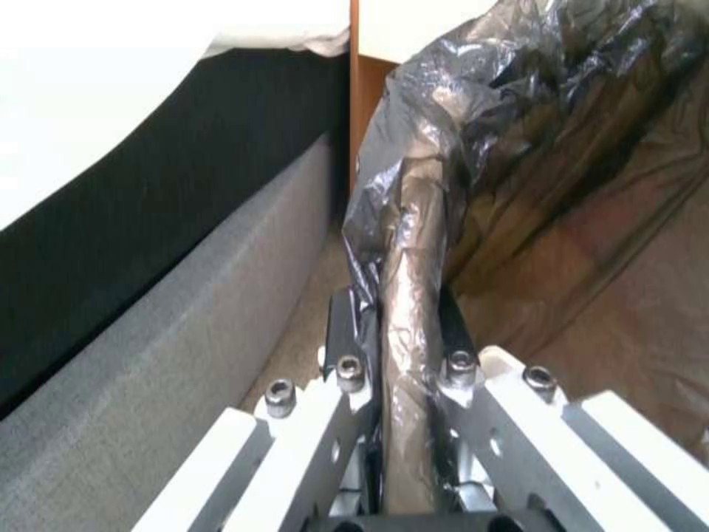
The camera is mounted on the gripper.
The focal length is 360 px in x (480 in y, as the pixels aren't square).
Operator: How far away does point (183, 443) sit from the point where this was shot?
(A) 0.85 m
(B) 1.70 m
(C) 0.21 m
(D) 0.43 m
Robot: D
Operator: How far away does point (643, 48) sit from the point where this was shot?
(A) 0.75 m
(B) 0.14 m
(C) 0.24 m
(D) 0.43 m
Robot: B
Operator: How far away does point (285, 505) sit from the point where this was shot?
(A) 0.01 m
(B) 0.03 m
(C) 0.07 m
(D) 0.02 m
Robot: C
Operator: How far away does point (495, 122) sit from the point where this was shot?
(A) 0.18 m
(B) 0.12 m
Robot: B
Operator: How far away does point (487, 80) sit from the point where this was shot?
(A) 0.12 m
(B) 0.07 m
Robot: A
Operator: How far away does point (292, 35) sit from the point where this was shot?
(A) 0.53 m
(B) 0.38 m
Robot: B
